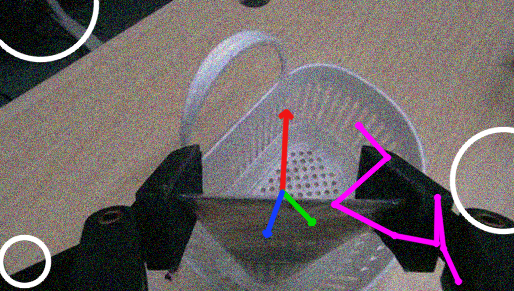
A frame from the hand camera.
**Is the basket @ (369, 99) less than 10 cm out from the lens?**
no

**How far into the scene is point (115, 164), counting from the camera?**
26.2 cm

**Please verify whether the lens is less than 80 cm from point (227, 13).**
yes

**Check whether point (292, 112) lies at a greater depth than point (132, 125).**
no

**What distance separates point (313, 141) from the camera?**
26.2 cm

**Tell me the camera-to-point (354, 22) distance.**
36.1 cm

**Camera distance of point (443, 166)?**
26.3 cm

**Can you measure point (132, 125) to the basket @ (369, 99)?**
23.5 cm

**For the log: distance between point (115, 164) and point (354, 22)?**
34.8 cm

